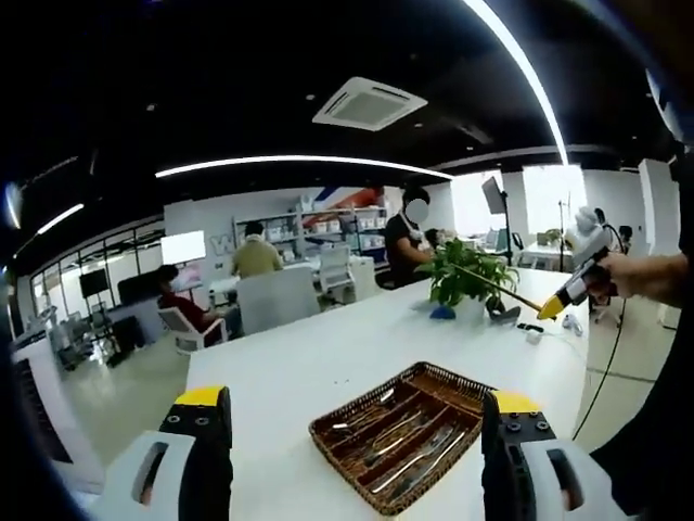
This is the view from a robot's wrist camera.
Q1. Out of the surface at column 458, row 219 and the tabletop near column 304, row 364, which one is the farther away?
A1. The surface at column 458, row 219, by depth.

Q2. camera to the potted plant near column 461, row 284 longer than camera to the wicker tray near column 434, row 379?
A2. yes

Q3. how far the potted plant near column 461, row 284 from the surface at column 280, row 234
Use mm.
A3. It comes to 4946mm.

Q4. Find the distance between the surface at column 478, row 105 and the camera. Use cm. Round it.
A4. That's 210cm.

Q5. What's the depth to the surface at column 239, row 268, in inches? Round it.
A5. Somewhere near 86in.

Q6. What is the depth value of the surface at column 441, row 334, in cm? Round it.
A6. Looks like 82cm.

